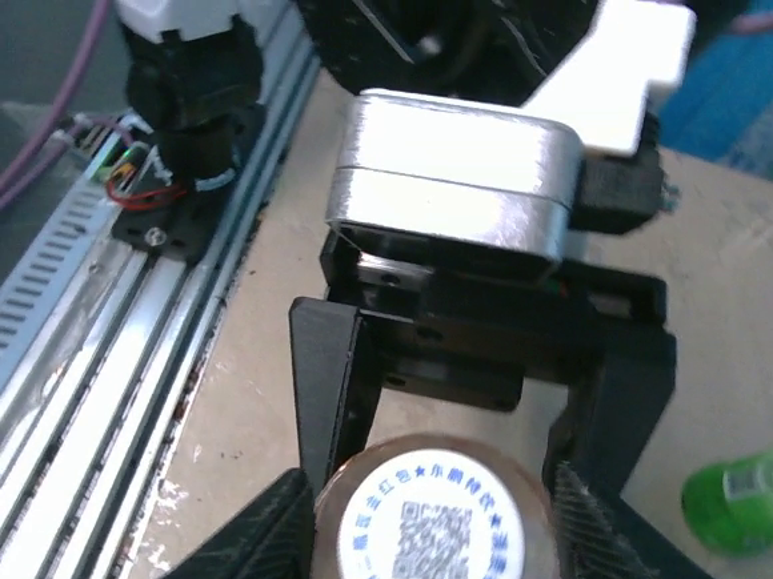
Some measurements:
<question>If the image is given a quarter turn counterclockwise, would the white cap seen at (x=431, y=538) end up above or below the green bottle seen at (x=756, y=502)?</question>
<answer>below</answer>
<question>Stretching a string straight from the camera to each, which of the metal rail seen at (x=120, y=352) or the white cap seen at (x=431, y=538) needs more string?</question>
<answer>the metal rail</answer>
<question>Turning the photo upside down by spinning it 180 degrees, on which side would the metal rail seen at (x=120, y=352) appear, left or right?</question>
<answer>right</answer>
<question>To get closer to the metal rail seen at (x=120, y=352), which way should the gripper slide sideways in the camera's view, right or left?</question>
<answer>left</answer>
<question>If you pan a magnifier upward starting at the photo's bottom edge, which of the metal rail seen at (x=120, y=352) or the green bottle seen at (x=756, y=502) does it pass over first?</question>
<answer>the green bottle</answer>
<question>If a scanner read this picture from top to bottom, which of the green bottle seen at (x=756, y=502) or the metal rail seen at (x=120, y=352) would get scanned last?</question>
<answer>the green bottle</answer>
